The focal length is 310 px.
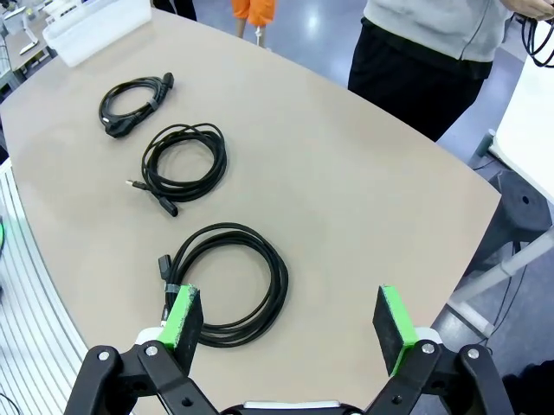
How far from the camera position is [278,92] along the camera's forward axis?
0.547 meters

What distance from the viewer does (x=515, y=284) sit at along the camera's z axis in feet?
3.713

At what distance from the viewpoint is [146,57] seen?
654 mm

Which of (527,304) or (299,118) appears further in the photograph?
(527,304)

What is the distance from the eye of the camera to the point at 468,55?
50.9cm

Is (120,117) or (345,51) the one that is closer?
(120,117)

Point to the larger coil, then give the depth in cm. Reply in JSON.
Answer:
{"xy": [227, 286], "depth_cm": 38.7}

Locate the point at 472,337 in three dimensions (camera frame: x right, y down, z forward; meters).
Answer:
(0.802, 0.504, 1.064)

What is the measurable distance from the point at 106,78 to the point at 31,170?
28.6 cm

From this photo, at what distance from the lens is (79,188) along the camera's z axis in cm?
47.6

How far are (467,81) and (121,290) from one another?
0.770 meters

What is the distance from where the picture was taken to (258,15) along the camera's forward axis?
5.467 feet

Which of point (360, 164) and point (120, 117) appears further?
point (120, 117)

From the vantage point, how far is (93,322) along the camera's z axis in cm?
36.8

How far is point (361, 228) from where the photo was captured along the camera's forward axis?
16.28 inches

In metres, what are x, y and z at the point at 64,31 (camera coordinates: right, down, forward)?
(-0.669, -0.578, 0.695)

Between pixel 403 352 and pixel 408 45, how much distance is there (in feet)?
2.109

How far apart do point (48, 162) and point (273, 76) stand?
490 mm
